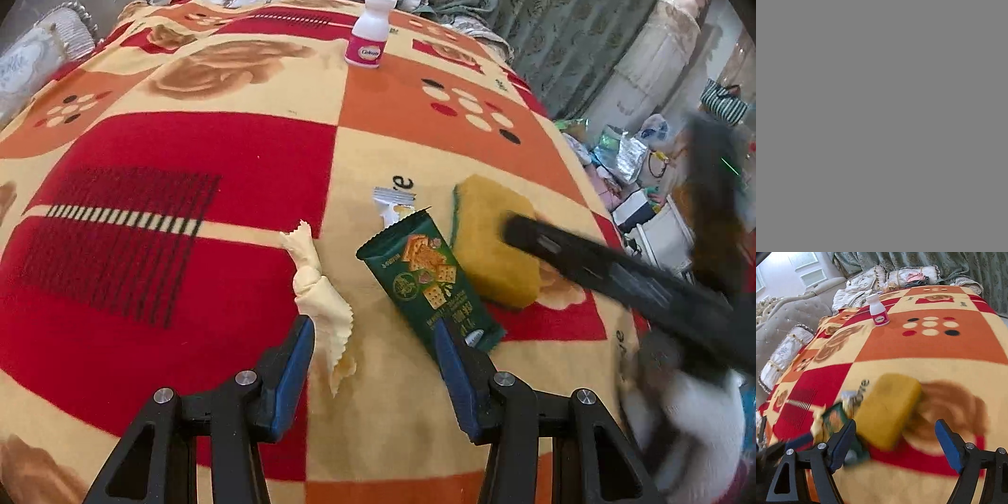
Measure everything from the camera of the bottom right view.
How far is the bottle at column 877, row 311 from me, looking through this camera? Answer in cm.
32.3 cm
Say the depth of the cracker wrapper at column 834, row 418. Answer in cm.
15.6 cm
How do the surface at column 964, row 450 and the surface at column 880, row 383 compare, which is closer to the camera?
the surface at column 964, row 450
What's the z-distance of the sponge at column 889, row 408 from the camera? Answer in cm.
13.6 cm
